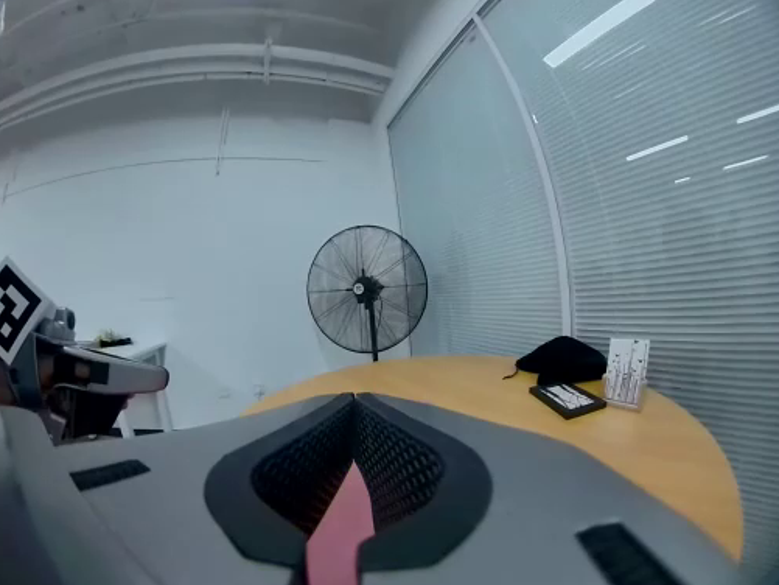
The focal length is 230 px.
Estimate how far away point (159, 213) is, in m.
1.328
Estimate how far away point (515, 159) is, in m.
0.785
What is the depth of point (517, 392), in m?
0.477
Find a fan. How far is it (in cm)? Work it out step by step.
Pixel: (366, 287)
Edges: (323, 245), (410, 332)
Apparent size = sqrt((410 - 323)**2 + (332 - 245)**2) = 123 px
Actual size ~ 72.1 cm
Depth = focal length * actual size / apparent size = 230 * 72.1 / 123 = 134.8 cm
